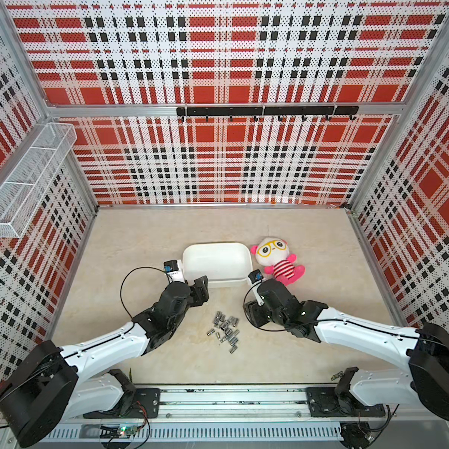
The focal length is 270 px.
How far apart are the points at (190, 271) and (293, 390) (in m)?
0.498
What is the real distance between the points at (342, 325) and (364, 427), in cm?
40.0
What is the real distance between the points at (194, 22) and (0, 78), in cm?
54.5
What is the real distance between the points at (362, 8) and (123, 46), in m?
0.654
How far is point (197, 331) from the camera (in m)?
0.879
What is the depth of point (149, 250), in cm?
108.8
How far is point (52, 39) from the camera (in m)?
0.772
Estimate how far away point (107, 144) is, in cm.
104.2
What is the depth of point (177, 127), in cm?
98.9
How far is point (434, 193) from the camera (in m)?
0.822
